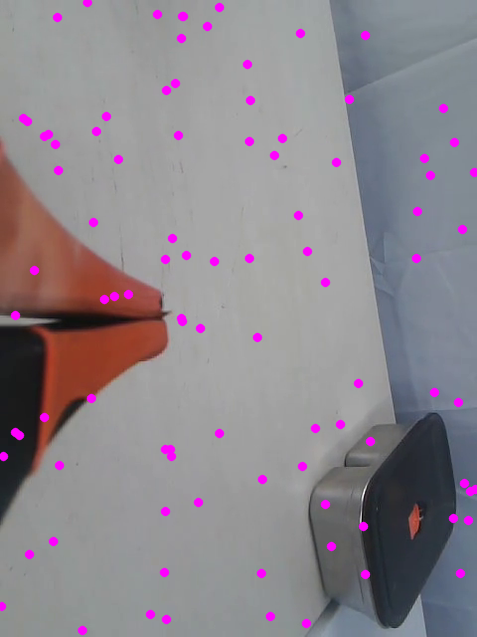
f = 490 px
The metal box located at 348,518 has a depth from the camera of 18.2 in.
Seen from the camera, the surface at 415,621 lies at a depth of 27.2 in.
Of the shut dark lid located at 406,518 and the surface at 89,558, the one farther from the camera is the shut dark lid located at 406,518.
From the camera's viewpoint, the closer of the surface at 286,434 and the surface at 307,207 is the surface at 286,434.
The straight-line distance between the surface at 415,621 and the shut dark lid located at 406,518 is 11.5 in.
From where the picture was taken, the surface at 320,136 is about 22.9 in away.
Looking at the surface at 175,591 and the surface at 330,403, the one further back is the surface at 330,403.
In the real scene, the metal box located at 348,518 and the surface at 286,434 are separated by 3.7 in, point to point.
